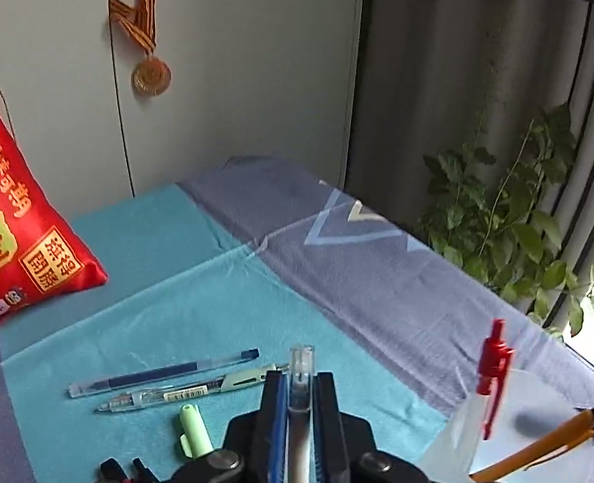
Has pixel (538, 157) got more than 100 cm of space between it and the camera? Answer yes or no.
no

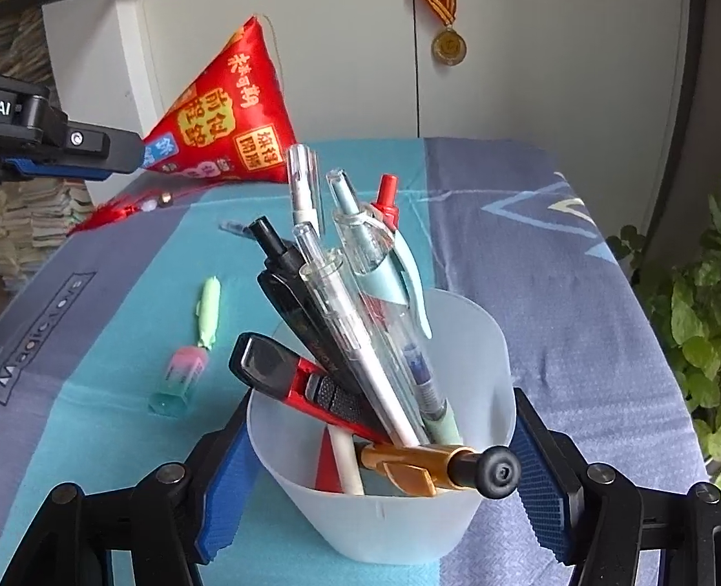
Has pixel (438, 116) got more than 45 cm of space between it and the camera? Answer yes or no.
yes

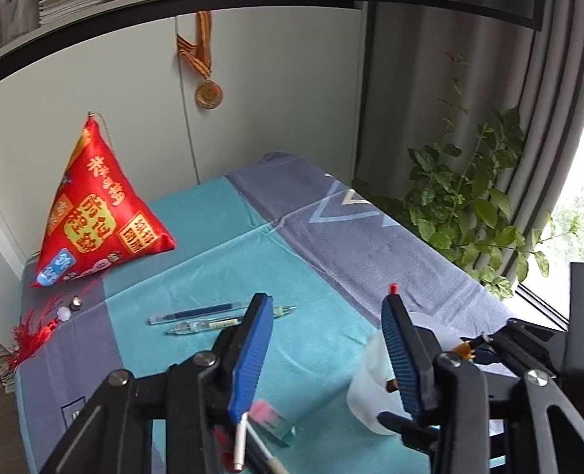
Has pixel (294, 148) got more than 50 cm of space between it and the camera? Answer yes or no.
yes

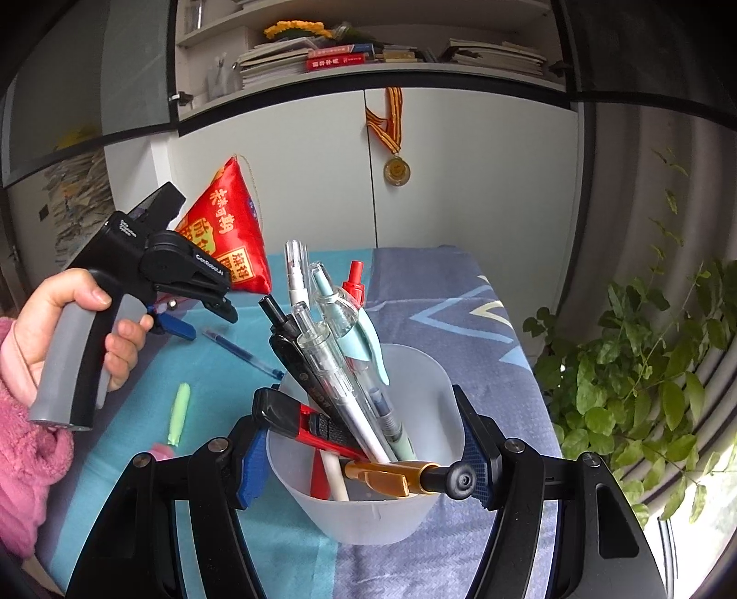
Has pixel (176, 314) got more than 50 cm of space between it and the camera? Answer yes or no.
no

